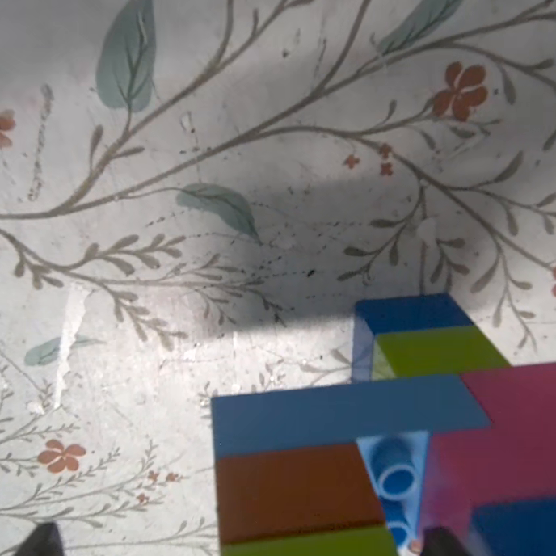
Tip to tip, the orange brick measures about 1.2 inches.
A grasp on the orange brick requires a jaw opening of about 0.6 inches.
